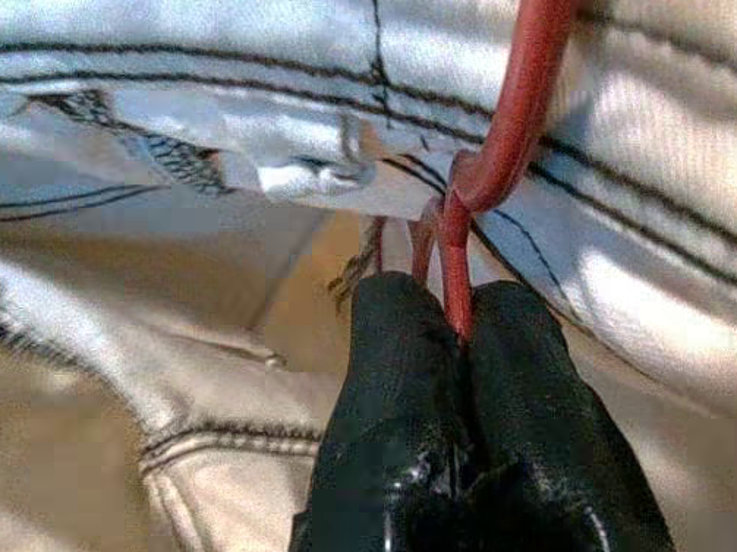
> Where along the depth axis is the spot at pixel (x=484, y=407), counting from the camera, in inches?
Estimated at 2.7 inches.
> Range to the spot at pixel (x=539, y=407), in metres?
0.065 metres from the camera.
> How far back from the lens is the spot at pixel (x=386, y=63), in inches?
Approximately 3.0 inches.
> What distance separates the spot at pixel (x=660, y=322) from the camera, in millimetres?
Roughly 92 millimetres from the viewpoint.
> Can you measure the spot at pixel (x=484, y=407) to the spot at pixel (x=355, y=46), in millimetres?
Best guess: 48 millimetres.
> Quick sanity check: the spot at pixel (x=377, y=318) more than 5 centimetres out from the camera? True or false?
True.
